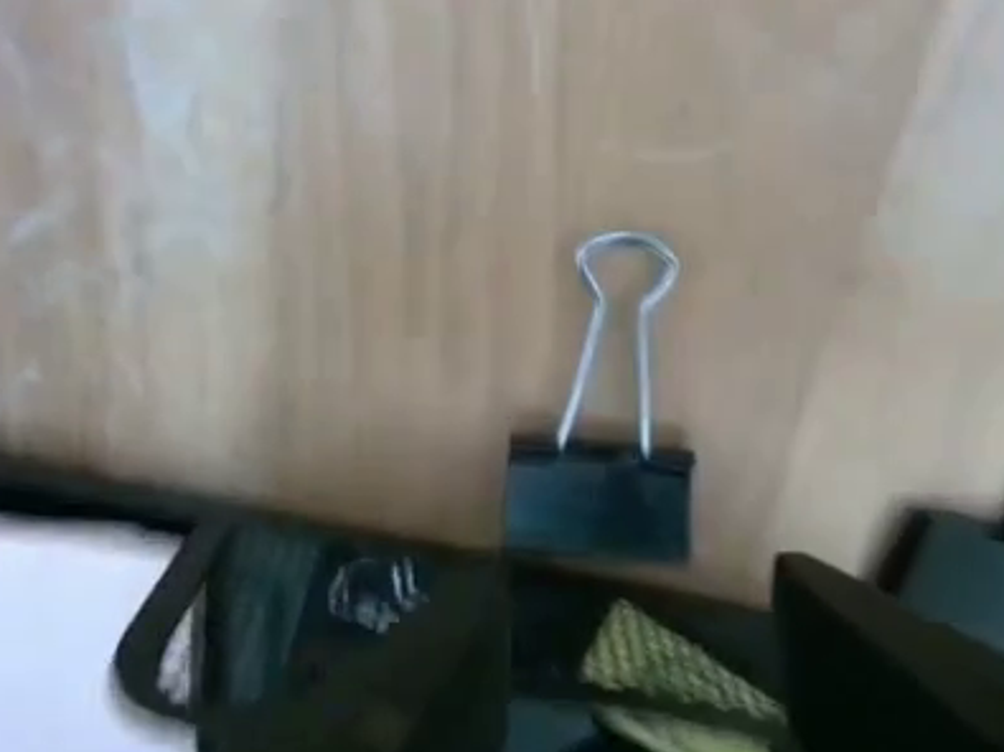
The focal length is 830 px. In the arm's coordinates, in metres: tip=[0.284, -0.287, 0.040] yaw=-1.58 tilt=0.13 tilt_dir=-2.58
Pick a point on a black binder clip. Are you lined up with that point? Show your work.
Black binder clip: at (598, 494)
Spot straight below the gripper: (604, 462)
Gap right in the picture ~ -0.001 m
Gap up in the picture ~ -0.006 m
Picture right, in the arm's axes = (cos(yaw), sin(yaw)) = (cos(-1.58), sin(-1.58)) = (-0.009, -1.000)
Picture up, in the arm's axes = (-sin(yaw), cos(yaw)) = (1.000, -0.009)
Move = gap right * picture right + gap up * picture up = -0.001 * (-0.009, -1.000) + (-0.006) * (1.000, -0.009) = (-0.006, 0.001) m
Target = tip + move = (0.284, -0.287) + (-0.006, 0.001) = (0.278, -0.286) m
Length of the move = sqrt((-0.006)**2 + 0.001**2) = 0.006 m
Lined up (within 0.02 m)? 0.006 < 0.02, so yes
